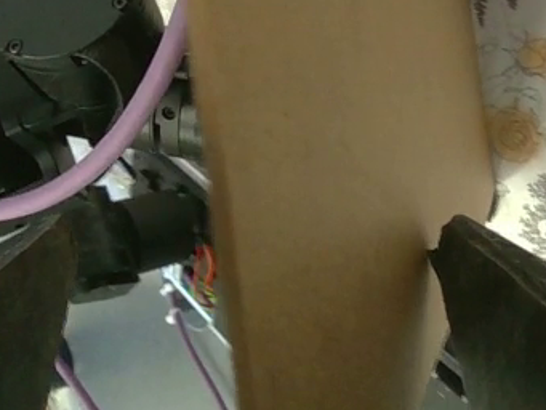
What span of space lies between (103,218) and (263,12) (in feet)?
1.38

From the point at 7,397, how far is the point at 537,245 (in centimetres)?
28.4

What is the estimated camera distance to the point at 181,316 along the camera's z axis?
25.44 inches

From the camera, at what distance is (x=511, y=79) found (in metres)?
0.33

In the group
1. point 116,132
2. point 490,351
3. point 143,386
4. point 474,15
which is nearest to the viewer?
point 490,351

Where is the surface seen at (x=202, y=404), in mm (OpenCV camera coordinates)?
(-65, 181, 651)

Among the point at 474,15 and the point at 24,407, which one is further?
the point at 474,15

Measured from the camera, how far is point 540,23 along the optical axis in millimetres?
310

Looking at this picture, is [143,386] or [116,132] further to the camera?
[143,386]

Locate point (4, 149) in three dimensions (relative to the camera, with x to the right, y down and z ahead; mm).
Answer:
(-112, -23, 284)

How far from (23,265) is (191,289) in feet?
1.66

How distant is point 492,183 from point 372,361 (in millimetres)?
215

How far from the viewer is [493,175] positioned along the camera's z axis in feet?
1.14

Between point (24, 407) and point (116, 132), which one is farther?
point (116, 132)

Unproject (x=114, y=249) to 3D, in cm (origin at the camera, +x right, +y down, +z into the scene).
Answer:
(-11.5, 3.1, 50.3)

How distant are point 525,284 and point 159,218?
46.1cm

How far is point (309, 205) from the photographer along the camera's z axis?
121 mm

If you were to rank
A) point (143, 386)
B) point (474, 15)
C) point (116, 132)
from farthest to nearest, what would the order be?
point (143, 386), point (474, 15), point (116, 132)

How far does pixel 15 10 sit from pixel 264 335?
0.16 meters

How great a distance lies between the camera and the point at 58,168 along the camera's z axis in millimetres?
286

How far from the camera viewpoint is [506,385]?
4.42 inches

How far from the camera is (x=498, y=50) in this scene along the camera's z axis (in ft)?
1.08

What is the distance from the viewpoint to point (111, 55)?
224mm
